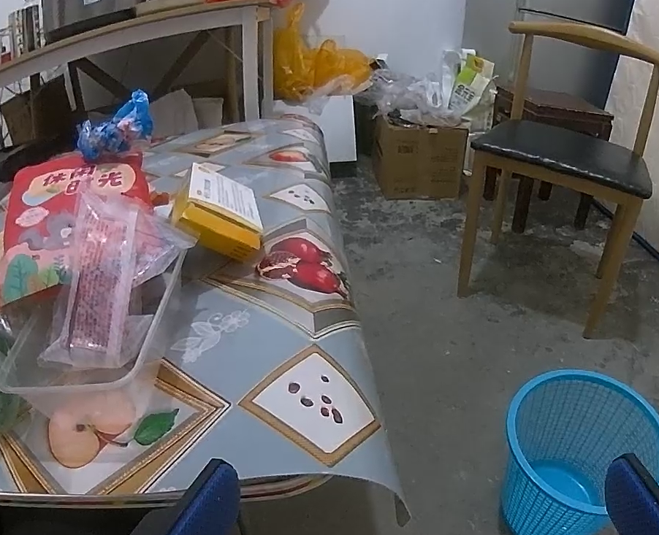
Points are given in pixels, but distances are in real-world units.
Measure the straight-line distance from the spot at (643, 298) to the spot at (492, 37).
51.4 inches
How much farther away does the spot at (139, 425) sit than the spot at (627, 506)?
6.5 inches
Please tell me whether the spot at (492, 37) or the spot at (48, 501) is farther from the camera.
the spot at (492, 37)
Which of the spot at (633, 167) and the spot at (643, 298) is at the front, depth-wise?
the spot at (633, 167)
